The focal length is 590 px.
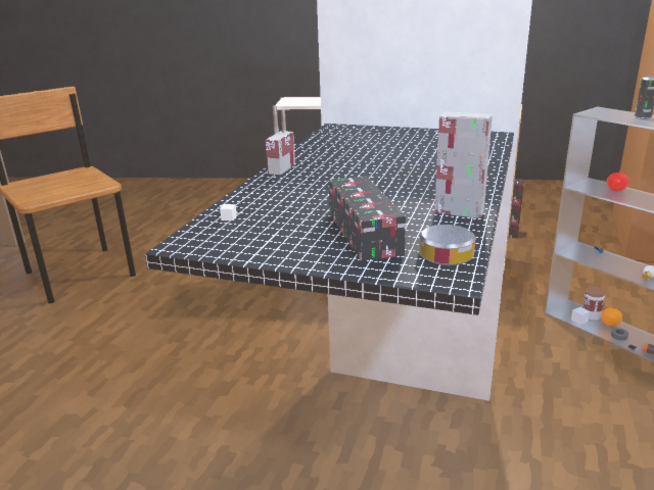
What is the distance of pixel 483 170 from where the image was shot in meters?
1.015

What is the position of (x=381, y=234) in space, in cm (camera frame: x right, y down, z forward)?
(8.4, -1.6, 90.3)

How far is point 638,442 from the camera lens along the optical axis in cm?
176.9

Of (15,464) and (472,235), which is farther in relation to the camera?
(15,464)

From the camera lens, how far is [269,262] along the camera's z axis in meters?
0.920

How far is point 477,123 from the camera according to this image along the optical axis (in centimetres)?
98.7

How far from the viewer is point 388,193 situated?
46.66 inches

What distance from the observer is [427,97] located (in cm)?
161.5

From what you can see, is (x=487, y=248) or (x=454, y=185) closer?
(x=487, y=248)

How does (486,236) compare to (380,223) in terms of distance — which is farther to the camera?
(486,236)

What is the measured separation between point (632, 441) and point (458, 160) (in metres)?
1.255

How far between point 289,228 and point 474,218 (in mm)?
329

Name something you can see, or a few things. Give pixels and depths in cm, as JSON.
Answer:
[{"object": "box", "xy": [280, 152], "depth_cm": 129.7}, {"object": "can", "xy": [447, 244], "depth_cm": 87.9}]

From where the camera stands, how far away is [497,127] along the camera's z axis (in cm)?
158.8

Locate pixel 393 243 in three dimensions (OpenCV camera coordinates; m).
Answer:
(0.104, -0.002, 0.915)

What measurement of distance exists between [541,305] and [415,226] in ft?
5.456

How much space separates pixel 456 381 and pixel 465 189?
109.6cm

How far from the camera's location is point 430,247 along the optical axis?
34.99 inches
